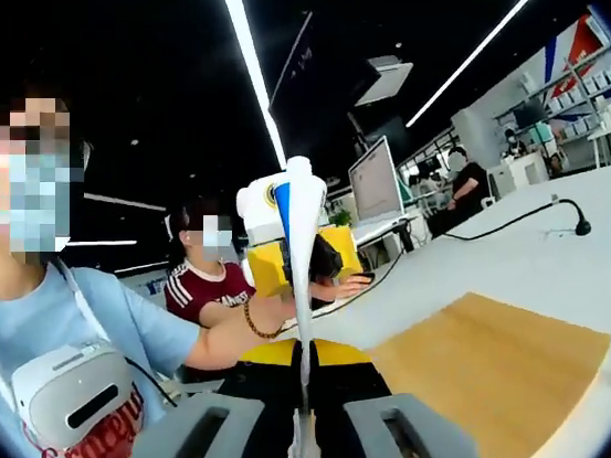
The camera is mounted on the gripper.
From the lens, pixel <245, 43> is about 145.8 centimetres away.
The depth of pixel <266, 45> is 191.3 centimetres.
In the comparison between pixel <135, 201> and pixel <467, 381>, the closer to the camera is pixel <467, 381>.
The camera is separated from pixel <209, 350> by 35.2 centimetres.
